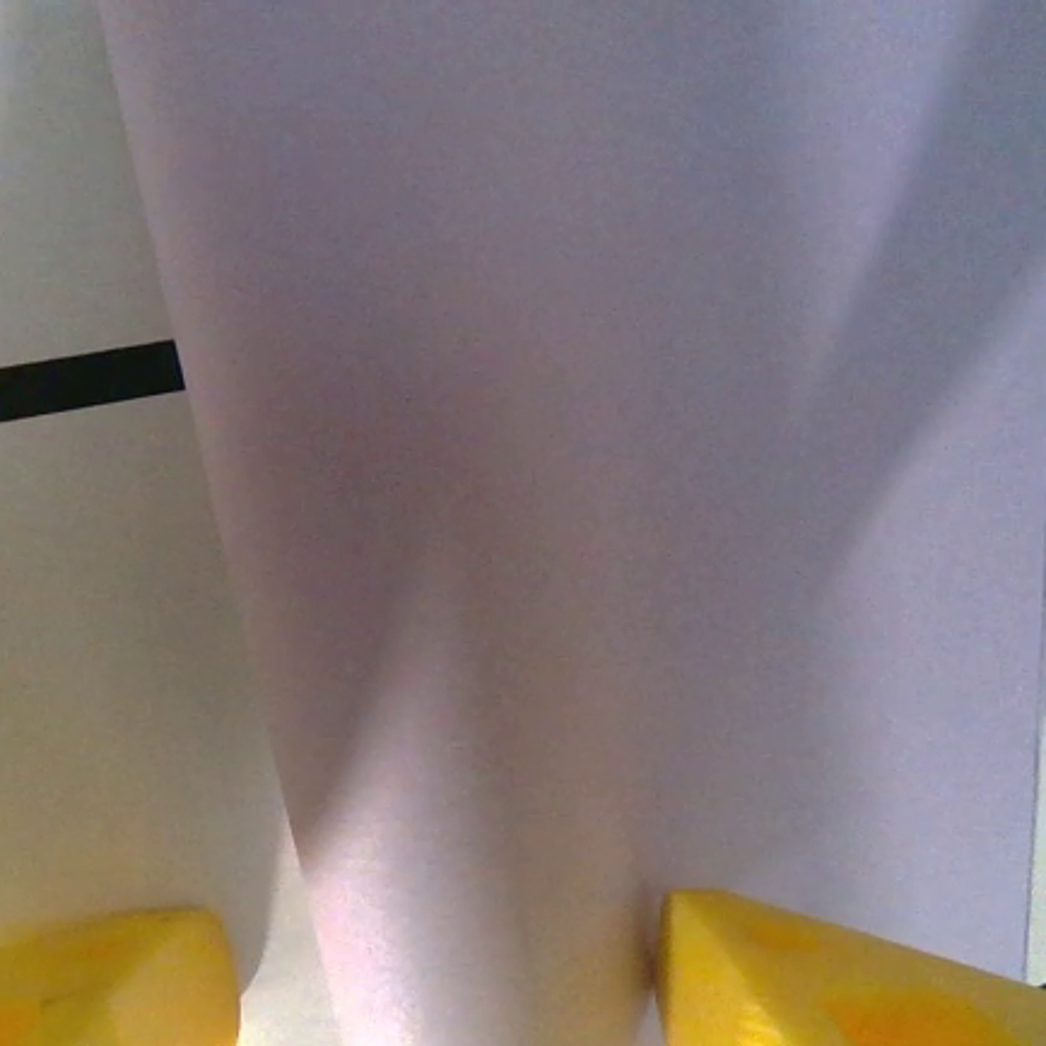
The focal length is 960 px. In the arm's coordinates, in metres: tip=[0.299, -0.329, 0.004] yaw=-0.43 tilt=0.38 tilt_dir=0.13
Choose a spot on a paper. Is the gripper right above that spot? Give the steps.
Paper: pixel (615, 331)
Where the gripper would land: (424, 931)
Offset right in the picture ~ 0.017 m
Offset up in the picture ~ 0.057 m
Picture right, in the arm's axes = (cos(yaw), sin(yaw)) = (cos(-0.43), sin(-0.43)) = (0.909, -0.417)
Picture up, in the arm's axes = (-sin(yaw), cos(yaw)) = (0.417, 0.909)
Move = offset right * picture right + offset up * picture up = 0.017 * (0.909, -0.417) + 0.057 * (0.417, 0.909) = (0.039, 0.045) m
Goal = tip + move = (0.299, -0.329) + (0.039, 0.045) = (0.338, -0.284) m
Length of the move = sqrt(0.039**2 + 0.045**2) = 0.060 m
Lined up (within 0.02 m)? 0.060 >= 0.02, so no
